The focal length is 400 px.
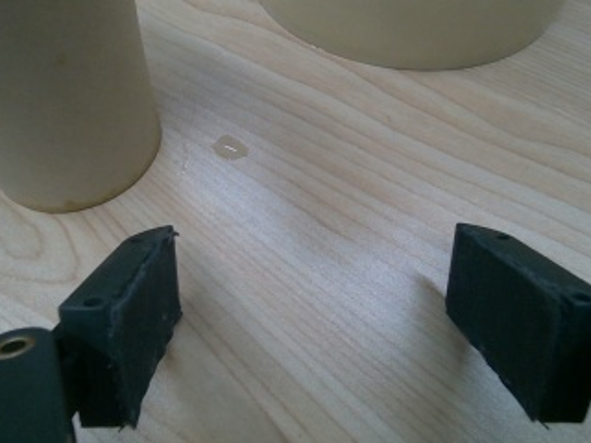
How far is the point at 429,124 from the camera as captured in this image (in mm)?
137

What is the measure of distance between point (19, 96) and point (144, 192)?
0.151ft

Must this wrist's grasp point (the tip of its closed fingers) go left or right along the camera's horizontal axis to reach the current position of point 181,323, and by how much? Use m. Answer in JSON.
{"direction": "left", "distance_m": 0.033}

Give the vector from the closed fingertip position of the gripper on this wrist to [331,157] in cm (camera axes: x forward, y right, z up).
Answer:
(1.6, 0.7, 2.7)

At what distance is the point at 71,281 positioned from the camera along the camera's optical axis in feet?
0.344

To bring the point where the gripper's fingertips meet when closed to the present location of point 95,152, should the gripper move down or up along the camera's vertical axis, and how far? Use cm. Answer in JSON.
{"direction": "up", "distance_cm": 2.4}

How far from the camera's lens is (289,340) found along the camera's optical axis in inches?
3.93

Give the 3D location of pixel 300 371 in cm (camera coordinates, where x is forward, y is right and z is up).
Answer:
(9.6, 0.1, -3.6)

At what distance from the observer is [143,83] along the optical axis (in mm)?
108

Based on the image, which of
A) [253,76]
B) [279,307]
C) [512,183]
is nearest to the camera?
[279,307]

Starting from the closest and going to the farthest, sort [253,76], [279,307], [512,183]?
[279,307]
[512,183]
[253,76]

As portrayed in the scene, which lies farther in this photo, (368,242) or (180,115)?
(180,115)

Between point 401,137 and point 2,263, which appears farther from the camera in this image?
point 401,137

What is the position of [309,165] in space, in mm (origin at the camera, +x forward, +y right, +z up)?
(127, 4, 18)

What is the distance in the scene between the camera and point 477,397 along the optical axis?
0.095 m

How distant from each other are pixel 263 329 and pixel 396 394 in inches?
1.37

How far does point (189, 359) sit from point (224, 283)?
21mm

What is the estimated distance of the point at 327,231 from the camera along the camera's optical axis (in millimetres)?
116

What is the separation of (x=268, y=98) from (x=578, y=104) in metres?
0.109

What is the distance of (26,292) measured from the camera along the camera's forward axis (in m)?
0.103

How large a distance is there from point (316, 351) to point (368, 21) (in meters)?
0.111

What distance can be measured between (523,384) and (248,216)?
0.252 feet

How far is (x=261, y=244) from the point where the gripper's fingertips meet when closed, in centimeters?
1.4

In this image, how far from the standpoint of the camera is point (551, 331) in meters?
0.063

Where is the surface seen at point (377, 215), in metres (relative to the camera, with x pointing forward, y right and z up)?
(0.119, 0.024, 0.002)

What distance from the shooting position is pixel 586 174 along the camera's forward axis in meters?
0.129
